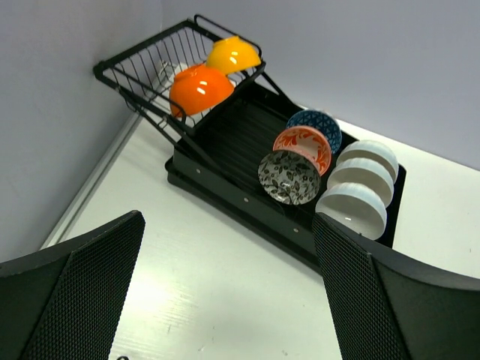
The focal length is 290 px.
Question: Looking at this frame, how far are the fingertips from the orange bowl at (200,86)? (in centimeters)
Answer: The gap from the gripper tips to the orange bowl at (200,86) is around 35.7 centimeters.

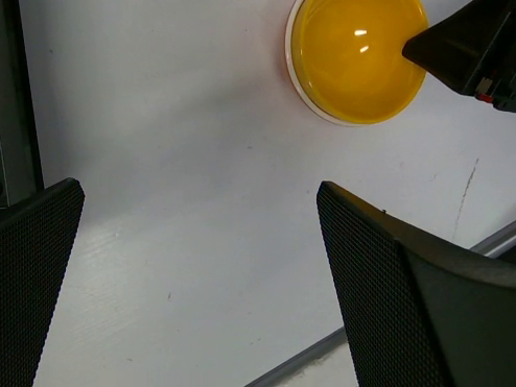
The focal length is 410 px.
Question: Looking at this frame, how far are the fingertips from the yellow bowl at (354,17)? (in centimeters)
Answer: The gap from the gripper tips to the yellow bowl at (354,17) is around 23.2 centimeters.

